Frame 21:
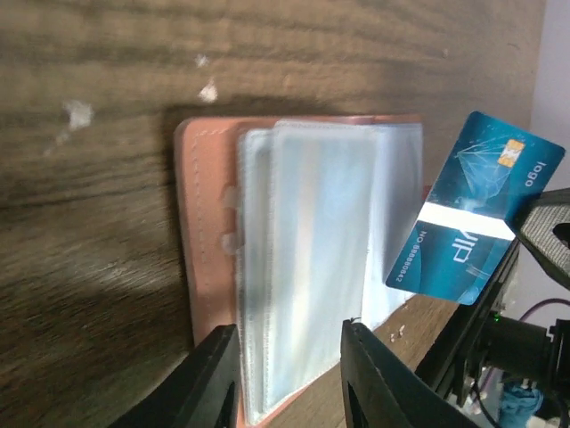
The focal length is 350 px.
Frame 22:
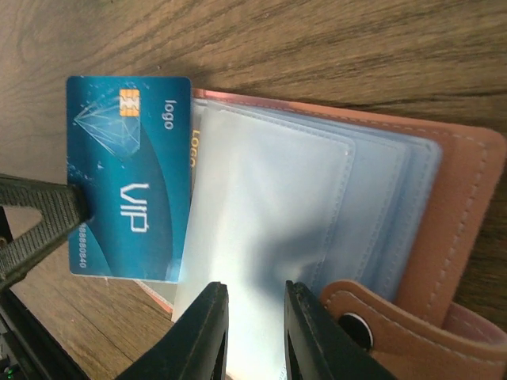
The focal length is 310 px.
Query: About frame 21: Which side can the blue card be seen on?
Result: right
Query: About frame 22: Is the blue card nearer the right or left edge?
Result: left
